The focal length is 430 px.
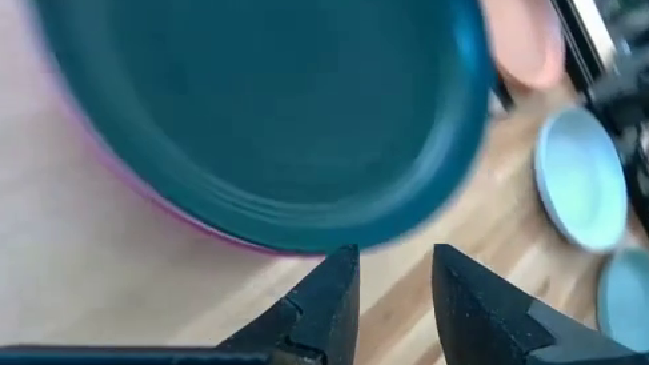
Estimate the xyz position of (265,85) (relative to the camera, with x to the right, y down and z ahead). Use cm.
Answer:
(-2.3, -3.9, 17.9)

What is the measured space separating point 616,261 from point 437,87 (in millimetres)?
526

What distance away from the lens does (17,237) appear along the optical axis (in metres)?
0.152

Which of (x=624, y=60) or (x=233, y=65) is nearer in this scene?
(x=233, y=65)

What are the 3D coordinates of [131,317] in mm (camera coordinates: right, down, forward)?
(-70, 49, 162)

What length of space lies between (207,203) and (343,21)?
0.350ft

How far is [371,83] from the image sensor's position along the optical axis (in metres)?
0.202

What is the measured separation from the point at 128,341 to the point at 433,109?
0.165m

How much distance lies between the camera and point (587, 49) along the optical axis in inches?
25.22

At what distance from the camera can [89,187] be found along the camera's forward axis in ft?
0.543

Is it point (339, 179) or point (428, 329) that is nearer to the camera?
point (339, 179)

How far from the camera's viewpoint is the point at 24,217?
0.154 m

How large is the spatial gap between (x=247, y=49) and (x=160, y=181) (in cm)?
6.6

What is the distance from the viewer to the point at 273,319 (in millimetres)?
67

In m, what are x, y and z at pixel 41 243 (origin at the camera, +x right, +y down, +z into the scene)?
(-0.096, 0.021, 0.155)

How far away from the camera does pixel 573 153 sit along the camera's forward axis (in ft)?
1.916

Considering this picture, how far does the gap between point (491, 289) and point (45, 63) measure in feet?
0.564

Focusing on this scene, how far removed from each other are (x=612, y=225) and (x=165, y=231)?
607 mm

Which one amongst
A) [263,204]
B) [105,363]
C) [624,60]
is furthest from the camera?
[624,60]

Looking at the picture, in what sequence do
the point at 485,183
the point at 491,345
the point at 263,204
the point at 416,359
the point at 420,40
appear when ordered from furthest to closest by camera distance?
the point at 485,183
the point at 416,359
the point at 420,40
the point at 263,204
the point at 491,345

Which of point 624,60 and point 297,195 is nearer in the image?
point 297,195

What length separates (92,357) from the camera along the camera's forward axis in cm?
3.6

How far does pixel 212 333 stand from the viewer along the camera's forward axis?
31.6cm
